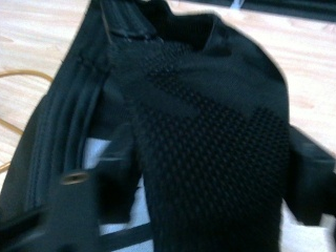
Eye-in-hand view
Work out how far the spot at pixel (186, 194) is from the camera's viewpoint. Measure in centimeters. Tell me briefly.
Roughly 7 centimetres from the viewpoint.
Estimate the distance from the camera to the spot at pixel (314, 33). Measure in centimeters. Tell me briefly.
Depth: 33 centimetres.
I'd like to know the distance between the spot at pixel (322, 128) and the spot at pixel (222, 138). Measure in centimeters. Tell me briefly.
About 22 centimetres apart.
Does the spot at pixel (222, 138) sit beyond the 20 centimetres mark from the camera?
nope
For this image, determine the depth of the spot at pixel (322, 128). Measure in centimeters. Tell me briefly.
Depth: 23 centimetres.
